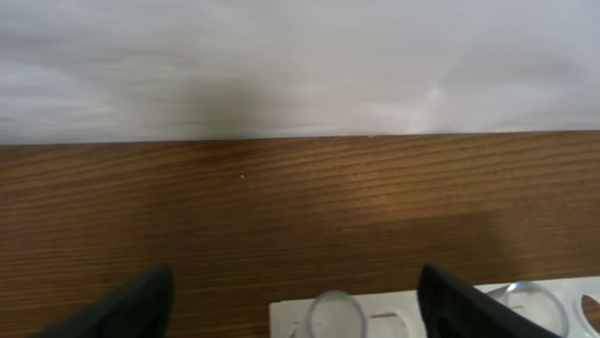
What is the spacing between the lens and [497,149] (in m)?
0.28

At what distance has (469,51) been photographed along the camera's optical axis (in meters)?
0.20

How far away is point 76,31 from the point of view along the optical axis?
0.17 meters

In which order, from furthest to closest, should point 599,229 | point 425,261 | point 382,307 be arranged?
point 599,229 > point 425,261 > point 382,307

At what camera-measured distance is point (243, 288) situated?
20.7 centimetres

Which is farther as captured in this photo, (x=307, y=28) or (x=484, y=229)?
(x=484, y=229)

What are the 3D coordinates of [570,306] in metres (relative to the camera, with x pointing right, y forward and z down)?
(0.198, 0.216, 0.097)

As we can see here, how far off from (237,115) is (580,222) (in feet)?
0.97

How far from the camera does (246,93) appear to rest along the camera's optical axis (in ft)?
0.73

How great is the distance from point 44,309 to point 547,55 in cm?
38.3

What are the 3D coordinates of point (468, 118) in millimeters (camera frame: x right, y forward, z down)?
(156, 270, -46)

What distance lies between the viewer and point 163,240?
8.69 inches

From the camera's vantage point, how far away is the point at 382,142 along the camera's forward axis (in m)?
0.28

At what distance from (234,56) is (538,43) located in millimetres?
205

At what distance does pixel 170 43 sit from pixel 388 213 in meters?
0.19

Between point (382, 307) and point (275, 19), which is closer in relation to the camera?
point (275, 19)

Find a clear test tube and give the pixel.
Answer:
[335, 311]

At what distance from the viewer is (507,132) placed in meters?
0.29
